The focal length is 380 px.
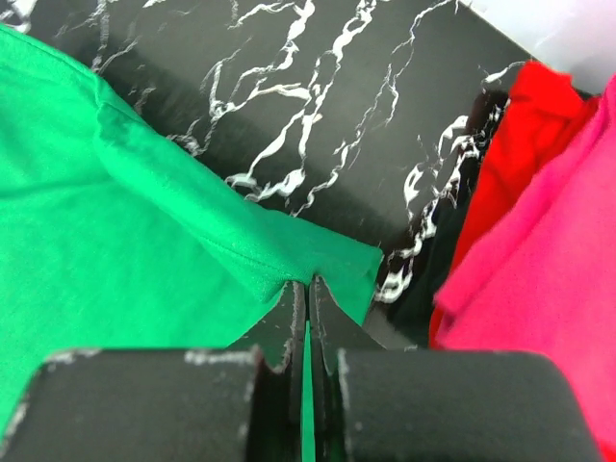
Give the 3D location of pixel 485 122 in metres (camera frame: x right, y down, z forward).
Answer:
(0.131, -0.085, 0.283)

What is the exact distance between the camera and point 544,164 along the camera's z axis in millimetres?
235

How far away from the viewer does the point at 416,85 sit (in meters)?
0.279

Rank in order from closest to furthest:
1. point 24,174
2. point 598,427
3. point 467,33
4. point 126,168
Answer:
point 598,427 → point 126,168 → point 24,174 → point 467,33

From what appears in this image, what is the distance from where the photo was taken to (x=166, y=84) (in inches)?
10.38

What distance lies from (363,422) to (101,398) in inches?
0.85

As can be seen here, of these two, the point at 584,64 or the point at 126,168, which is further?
the point at 584,64

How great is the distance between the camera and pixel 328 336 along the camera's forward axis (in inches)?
3.39

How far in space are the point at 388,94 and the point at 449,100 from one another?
47 mm

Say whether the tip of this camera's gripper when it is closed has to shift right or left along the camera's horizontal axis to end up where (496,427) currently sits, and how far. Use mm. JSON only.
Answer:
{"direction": "right", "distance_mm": 16}

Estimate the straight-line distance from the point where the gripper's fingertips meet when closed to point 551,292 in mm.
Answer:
121

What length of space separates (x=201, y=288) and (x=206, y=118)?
0.122m

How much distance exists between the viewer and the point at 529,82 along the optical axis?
24.7 cm

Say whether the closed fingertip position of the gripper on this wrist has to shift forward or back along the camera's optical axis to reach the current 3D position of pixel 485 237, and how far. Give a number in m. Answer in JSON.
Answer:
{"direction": "forward", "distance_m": 0.053}

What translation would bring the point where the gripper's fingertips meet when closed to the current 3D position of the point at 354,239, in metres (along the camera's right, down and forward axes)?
(0.033, -0.016, 0.126)

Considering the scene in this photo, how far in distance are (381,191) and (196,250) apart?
14.2cm

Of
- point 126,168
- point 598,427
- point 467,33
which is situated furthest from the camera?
point 467,33

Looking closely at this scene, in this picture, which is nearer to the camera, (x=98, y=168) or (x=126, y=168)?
(x=126, y=168)

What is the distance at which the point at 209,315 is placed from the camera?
0.911 ft

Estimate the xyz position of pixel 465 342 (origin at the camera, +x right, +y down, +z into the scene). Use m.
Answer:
(0.076, 0.053, 0.186)

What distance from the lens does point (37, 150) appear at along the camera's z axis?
10.10 inches

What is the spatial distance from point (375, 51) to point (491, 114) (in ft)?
0.326

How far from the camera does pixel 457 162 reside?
282 millimetres

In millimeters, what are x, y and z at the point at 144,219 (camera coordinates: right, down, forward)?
(-120, -11, 269)

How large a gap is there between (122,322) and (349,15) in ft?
0.912

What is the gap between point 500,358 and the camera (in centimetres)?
3.3

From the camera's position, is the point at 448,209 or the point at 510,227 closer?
the point at 510,227
